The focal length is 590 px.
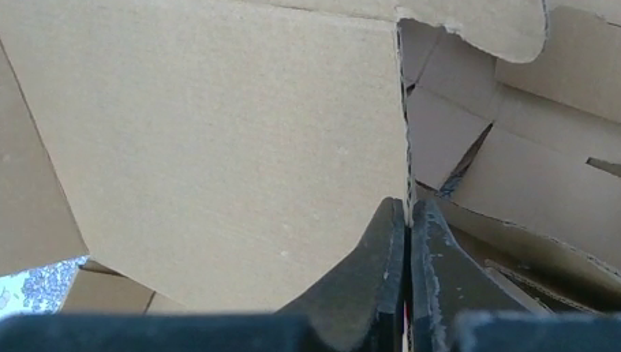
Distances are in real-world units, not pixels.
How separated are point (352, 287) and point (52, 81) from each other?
0.237 metres

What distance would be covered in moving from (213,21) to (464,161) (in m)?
0.185

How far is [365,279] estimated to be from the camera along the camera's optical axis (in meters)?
0.093

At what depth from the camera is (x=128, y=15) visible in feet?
0.741

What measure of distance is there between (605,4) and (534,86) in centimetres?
6.4

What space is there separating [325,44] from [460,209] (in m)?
0.137

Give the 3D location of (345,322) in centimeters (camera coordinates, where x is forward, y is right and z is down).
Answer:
(7.5, 0.5, 1.8)

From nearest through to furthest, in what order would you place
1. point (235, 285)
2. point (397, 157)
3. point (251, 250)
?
point (397, 157) < point (251, 250) < point (235, 285)

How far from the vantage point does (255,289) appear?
255 millimetres

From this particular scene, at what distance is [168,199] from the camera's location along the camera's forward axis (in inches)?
10.57

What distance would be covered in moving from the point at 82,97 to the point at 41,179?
0.244ft

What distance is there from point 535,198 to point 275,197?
161mm

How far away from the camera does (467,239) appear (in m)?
0.286

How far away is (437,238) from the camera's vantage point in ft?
0.363

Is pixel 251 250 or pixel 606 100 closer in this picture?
pixel 251 250

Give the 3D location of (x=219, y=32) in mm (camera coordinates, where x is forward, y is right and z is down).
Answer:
(197, -29, -47)

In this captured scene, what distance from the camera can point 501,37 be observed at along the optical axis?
12.9 centimetres

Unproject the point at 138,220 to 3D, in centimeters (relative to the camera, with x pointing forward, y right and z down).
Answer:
(29.4, -7.8, 2.0)

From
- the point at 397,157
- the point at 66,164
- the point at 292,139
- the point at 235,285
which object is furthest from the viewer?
the point at 66,164

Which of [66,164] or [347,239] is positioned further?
[66,164]

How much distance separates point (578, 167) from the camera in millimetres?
299

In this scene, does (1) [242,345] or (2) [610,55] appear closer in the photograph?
(1) [242,345]

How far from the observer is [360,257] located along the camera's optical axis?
0.341 ft
